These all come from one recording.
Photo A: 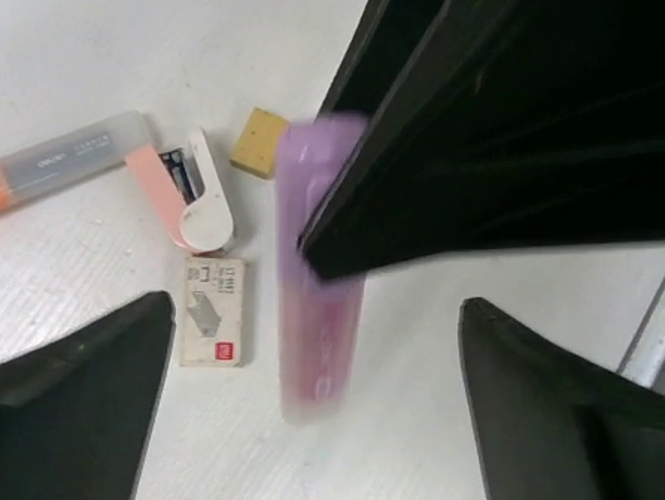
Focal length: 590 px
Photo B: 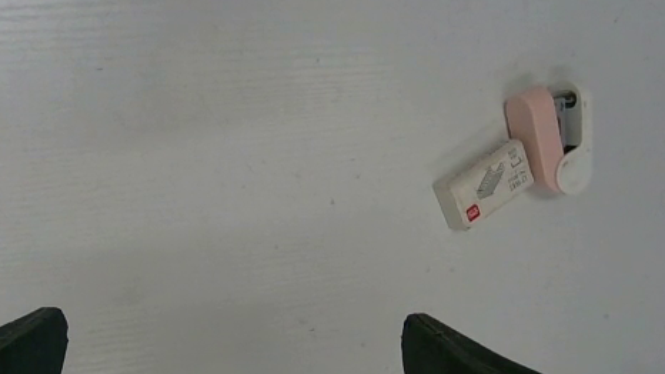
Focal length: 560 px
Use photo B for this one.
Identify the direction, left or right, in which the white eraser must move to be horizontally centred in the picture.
left

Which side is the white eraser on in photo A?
left

